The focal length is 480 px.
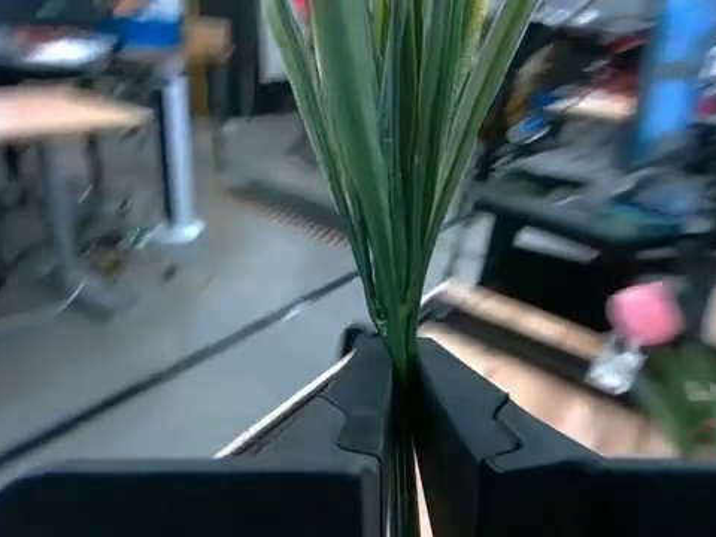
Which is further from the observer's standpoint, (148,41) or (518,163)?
(148,41)

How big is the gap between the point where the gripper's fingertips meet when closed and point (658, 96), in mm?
1066

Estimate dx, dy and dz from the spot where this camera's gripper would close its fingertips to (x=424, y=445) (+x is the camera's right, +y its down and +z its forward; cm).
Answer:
(0.2, 1.0, -2.7)

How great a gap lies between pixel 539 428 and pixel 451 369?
23 mm

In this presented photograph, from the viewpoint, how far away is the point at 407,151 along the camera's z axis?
0.097 meters

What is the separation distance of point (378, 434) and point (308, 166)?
4.996 metres

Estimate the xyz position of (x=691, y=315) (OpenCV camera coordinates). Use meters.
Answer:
(0.275, 0.039, 0.396)

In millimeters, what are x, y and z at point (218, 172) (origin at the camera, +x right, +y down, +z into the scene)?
(-1302, -895, 4499)

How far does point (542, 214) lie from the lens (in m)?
1.052

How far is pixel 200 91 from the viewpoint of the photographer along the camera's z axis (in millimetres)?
4353

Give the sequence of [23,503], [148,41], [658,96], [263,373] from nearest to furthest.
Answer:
1. [23,503]
2. [658,96]
3. [263,373]
4. [148,41]

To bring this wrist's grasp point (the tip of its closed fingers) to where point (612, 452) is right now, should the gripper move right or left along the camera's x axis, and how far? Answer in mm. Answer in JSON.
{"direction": "right", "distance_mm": 323}

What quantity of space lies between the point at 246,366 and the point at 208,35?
9.534 feet

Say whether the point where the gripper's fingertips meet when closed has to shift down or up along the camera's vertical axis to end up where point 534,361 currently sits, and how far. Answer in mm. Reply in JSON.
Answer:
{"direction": "down", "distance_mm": 131}

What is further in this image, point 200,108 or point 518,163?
point 200,108

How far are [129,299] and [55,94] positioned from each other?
112.8 centimetres

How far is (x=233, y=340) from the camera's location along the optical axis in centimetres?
228.7

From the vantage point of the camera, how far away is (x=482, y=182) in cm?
118.4

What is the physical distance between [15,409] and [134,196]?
81.40 inches

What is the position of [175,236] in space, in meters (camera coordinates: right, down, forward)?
(-1.197, -0.209, 3.153)

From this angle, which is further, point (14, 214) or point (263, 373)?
point (14, 214)

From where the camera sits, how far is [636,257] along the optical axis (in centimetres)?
96.5

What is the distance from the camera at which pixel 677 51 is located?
35.83 inches

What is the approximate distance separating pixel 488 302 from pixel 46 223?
7.654 ft

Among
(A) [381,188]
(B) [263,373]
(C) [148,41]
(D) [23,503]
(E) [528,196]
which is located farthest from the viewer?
(C) [148,41]

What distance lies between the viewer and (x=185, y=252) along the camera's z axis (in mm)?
3033

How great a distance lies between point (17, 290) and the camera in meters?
2.476
